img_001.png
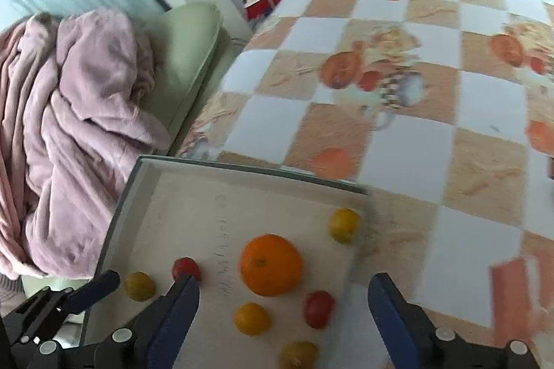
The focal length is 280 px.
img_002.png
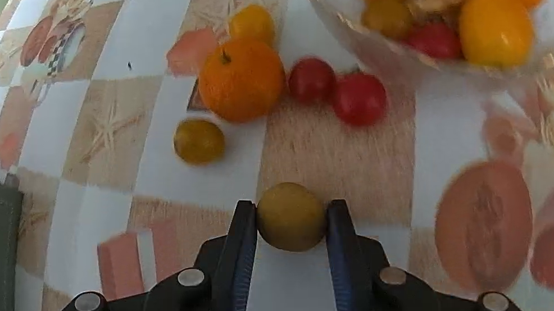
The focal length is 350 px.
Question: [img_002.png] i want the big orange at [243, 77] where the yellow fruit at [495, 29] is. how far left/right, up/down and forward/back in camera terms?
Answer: right by 9.2cm, up by 1.6cm, back by 2.5cm

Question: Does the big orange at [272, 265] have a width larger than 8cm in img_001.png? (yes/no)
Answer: no

